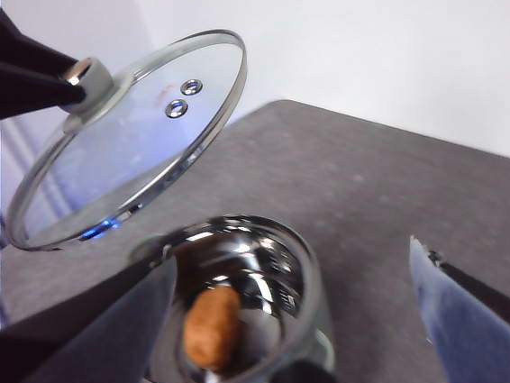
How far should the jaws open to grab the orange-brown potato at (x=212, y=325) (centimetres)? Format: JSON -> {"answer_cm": 6.2}
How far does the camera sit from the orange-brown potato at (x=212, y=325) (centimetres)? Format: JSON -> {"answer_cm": 43.7}
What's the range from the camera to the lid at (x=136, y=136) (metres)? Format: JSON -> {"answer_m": 0.281}
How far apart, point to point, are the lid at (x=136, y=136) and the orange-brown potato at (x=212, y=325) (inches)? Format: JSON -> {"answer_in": 9.6}
